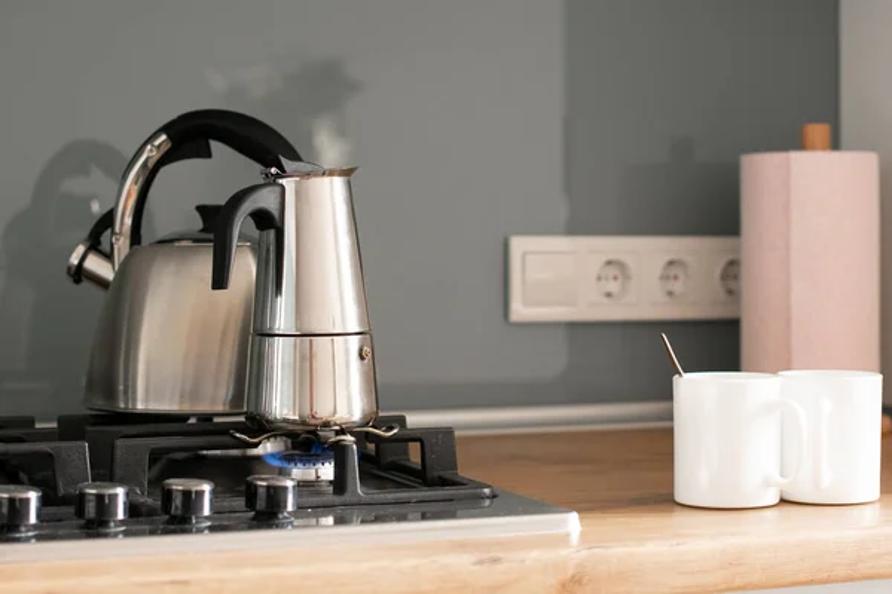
further back: the paper towel roll or the white ceramic mug at <836, 435>	The paper towel roll
the spot at pixel <27, 386> to the stainless steel kettle at <170, 285> dist	0.9 feet
the stainless steel kettle at <170, 285> vs the power socket closest	The stainless steel kettle
nearer the camera, the spot at pixel <587, 30> or the spot at pixel <234, 379>	The spot at pixel <234, 379>
the power socket at <622, 278> distance from the paper towel roll at <809, 259>	0.7 feet
the spot at pixel <27, 386> depth from viewpoint	6.1 feet
the spot at pixel <883, 42> distance to camera	6.7 feet
